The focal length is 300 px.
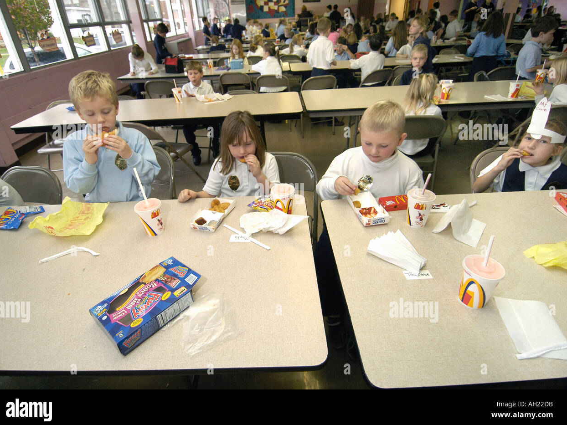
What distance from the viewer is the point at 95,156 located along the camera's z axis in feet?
4.56

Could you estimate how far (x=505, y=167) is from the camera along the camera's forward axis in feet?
4.86

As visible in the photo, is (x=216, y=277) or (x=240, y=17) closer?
(x=216, y=277)

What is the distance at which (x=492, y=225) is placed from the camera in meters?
1.20

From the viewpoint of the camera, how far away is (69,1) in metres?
5.63

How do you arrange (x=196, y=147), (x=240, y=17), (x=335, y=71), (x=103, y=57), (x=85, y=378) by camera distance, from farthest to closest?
(x=240, y=17) → (x=103, y=57) → (x=335, y=71) → (x=196, y=147) → (x=85, y=378)

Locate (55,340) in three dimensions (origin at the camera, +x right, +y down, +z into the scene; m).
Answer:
(-0.64, 0.36, 0.82)

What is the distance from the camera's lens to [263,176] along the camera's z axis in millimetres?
1618

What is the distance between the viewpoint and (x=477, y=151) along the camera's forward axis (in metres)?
3.73

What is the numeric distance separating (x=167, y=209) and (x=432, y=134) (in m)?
2.01

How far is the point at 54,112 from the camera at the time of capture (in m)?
3.20

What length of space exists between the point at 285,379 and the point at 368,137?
49.2 inches

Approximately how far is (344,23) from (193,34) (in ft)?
20.8

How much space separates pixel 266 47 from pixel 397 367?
5021 mm

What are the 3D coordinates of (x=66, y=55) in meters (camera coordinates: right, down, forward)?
(-4.04, -2.93, 5.46)

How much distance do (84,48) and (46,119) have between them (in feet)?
13.8

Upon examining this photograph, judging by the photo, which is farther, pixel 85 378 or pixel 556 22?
pixel 556 22

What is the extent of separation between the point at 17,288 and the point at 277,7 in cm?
1701

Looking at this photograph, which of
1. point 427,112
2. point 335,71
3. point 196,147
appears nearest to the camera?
point 427,112

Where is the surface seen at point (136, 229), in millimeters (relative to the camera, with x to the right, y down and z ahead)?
(-636, 73, 1271)

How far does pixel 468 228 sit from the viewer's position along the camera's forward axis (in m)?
1.16

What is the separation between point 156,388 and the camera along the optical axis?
1434 millimetres

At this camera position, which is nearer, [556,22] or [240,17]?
[556,22]
